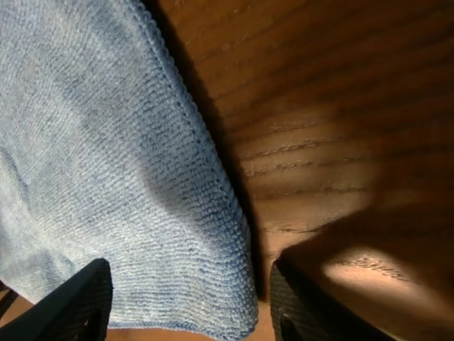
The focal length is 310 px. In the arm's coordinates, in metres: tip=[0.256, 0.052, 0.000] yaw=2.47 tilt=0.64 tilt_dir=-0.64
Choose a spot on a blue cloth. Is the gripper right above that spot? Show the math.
Blue cloth: at (52, 98)
Where the gripper would land: (204, 265)
Error right in the image ≈ -0.092 m
Error up in the image ≈ 0.040 m
Image right, in the arm's axes = (cos(yaw), sin(yaw)) = (cos(2.47), sin(2.47)) = (-0.783, 0.622)
Image up, in the arm's axes = (-sin(yaw), cos(yaw)) = (-0.622, -0.783)
Move = error right · image right + error up · image up = -0.092 · (-0.783, 0.622) + 0.040 · (-0.622, -0.783) = (0.047, -0.089) m
New position = tip + move = (0.256, 0.052) + (0.047, -0.089) = (0.303, -0.037) m
Distance to move = √(0.047² + (-0.089)²) = 0.101 m
Lined up (within 0.02 m)? 0.101 ≥ 0.02, so no
